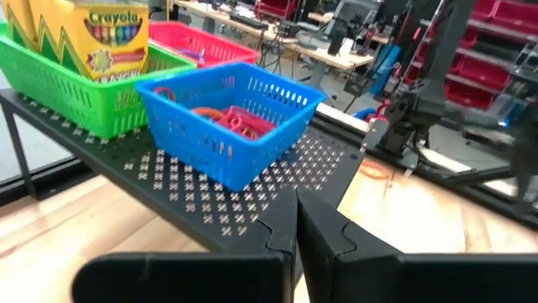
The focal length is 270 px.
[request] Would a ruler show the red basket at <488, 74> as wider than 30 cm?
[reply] no
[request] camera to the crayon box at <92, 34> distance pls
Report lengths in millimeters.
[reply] 217 mm
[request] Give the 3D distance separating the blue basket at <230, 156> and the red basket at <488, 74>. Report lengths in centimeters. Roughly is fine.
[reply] 424 cm
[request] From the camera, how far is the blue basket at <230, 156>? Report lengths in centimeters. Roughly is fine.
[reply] 19 cm
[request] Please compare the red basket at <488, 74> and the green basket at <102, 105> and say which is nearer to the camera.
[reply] the green basket
